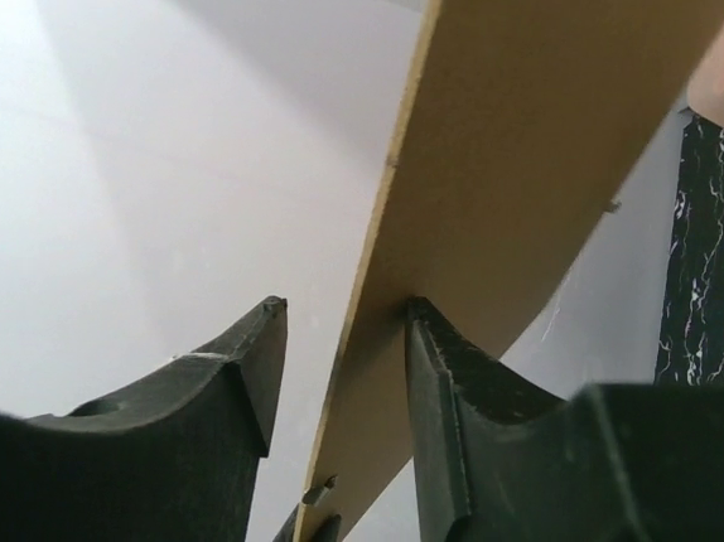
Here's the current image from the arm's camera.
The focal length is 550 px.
Straight-line range from the fingertips to the brown board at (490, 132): 6.1 centimeters.
